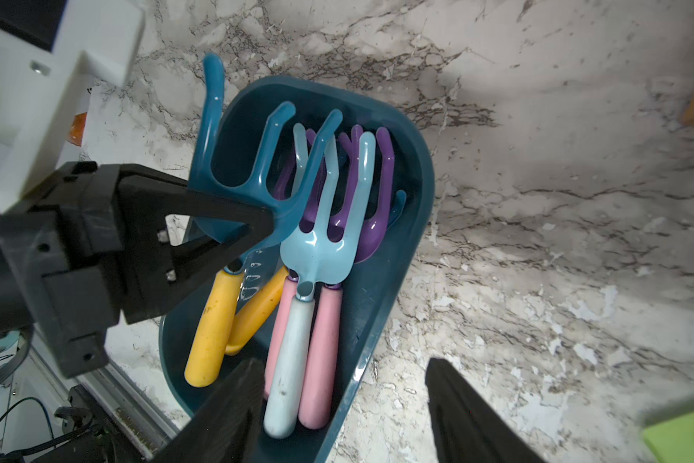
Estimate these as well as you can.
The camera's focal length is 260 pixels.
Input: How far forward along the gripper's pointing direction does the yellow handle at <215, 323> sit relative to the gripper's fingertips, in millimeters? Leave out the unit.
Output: 68
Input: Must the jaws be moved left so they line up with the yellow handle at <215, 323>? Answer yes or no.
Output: yes
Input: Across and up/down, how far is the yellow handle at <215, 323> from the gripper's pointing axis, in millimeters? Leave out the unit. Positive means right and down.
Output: (-84, 45)
